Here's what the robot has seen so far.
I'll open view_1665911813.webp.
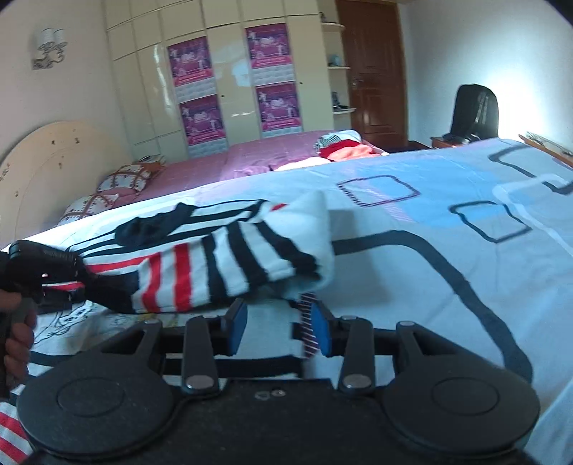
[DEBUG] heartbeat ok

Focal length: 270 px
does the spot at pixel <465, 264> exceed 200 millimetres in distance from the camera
Yes
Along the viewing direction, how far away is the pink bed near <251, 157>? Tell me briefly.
Roughly 1583 millimetres from the viewpoint.
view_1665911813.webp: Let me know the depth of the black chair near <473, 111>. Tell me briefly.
1786 millimetres.
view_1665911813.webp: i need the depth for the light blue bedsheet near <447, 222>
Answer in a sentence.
Its depth is about 319 millimetres.
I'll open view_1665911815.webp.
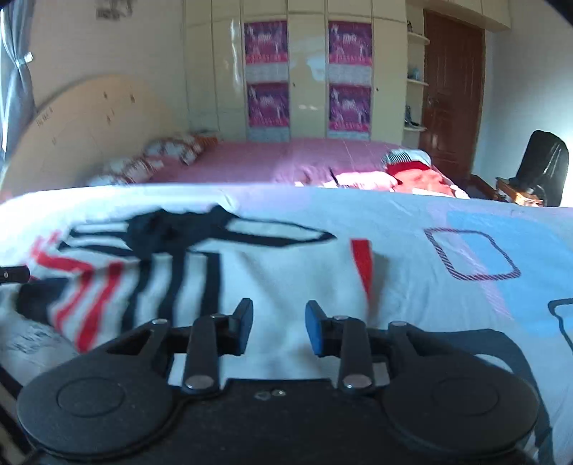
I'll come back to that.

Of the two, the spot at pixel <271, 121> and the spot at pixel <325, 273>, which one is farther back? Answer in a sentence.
The farther one is the spot at pixel <271, 121>.
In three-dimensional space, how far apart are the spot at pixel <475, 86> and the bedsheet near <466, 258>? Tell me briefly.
Somewhere around 3442 millimetres.
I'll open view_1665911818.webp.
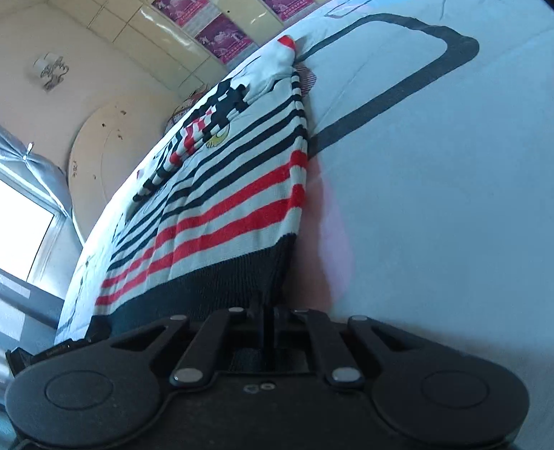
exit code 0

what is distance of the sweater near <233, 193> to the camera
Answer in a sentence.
I'd estimate 260 millimetres.
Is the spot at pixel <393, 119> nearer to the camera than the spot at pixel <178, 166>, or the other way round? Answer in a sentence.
The spot at pixel <393, 119> is the nearer one.
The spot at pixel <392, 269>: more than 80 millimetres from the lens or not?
Yes
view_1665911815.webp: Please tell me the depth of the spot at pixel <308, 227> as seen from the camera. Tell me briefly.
Roughly 334 millimetres from the viewpoint.
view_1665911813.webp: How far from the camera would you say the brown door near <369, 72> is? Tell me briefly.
Depth: 2696 millimetres.
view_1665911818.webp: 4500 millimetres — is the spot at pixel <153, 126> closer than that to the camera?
Yes
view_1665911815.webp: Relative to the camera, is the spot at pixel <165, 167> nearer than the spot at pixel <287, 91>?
Yes
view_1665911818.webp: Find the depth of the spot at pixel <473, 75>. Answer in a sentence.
The depth is 139 millimetres.
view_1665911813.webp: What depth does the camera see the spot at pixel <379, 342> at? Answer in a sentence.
Its depth is about 85 millimetres.
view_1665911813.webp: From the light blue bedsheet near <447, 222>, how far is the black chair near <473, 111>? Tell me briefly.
Somewhere around 2467 millimetres.
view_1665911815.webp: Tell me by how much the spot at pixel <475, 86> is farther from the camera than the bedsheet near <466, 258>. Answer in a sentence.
The gap is 1884 millimetres.
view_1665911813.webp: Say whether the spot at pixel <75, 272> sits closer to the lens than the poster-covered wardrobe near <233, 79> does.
Yes
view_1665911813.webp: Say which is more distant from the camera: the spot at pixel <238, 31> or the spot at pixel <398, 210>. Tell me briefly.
Farther: the spot at pixel <238, 31>
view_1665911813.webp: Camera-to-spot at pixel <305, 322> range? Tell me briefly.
About 231 millimetres.
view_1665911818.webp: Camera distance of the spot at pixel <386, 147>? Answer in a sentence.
The camera is 167 millimetres from the spot at pixel <386, 147>.
